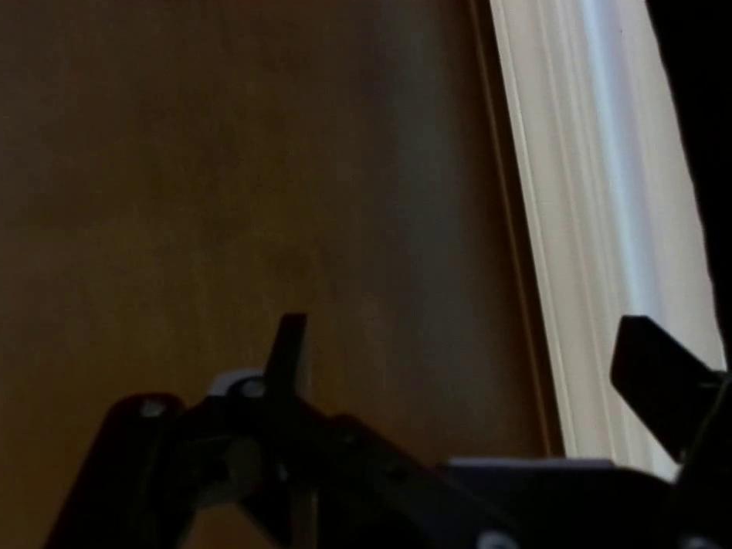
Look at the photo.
Is pixel column 511, row 331 or pixel column 635, row 63 the nearer one? Pixel column 635, row 63.
Which would the camera see as farther away: pixel column 195, row 110 or pixel column 572, row 359? Pixel column 572, row 359.
Let me know the depth of the brown panel at pixel column 163, row 188. 13.2 inches.
How far does the camera sit from pixel column 550, row 174? 15.5 inches.
